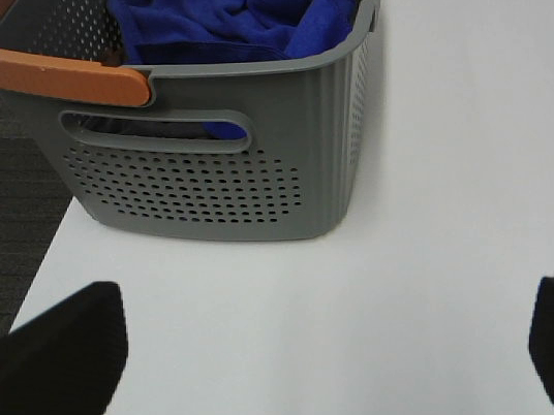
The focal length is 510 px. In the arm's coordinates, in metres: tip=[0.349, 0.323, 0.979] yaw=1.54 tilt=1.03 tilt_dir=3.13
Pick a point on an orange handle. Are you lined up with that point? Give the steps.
Orange handle: at (72, 76)
Going straight down, the gripper lands: below the picture
Offset right in the picture ~ -0.141 m
Offset up in the picture ~ 0.171 m
Picture right, in the arm's axes = (cos(yaw), sin(yaw)) = (cos(1.54), sin(1.54)) = (0.031, 1.000)
Picture up, in the arm's axes = (-sin(yaw), cos(yaw)) = (-1.000, 0.031)
Move = offset right * picture right + offset up * picture up = -0.141 * (0.031, 1.000) + 0.171 * (-1.000, 0.031) = (-0.175, -0.136) m
Goal = tip + move = (0.349, 0.323) + (-0.175, -0.136) = (0.174, 0.187) m
Length of the move = sqrt((-0.175)**2 + (-0.136)**2) = 0.222 m
Lined up (within 0.02 m)? 0.222 >= 0.02, so no
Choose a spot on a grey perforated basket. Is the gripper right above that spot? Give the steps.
Grey perforated basket: at (207, 179)
Going straight down, the gripper lands: below the picture
Offset right in the picture ~ -0.087 m
Offset up in the picture ~ 0.172 m
Picture right, in the arm's axes = (cos(yaw), sin(yaw)) = (cos(1.54), sin(1.54)) = (0.031, 1.000)
Picture up, in the arm's axes = (-sin(yaw), cos(yaw)) = (-1.000, 0.031)
Move = offset right * picture right + offset up * picture up = -0.087 * (0.031, 1.000) + 0.172 * (-1.000, 0.031) = (-0.175, -0.082) m
Goal = tip + move = (0.349, 0.323) + (-0.175, -0.082) = (0.174, 0.241) m
Length of the move = sqrt((-0.175)**2 + (-0.082)**2) = 0.193 m
Lined up (within 0.02 m)? 0.193 >= 0.02, so no
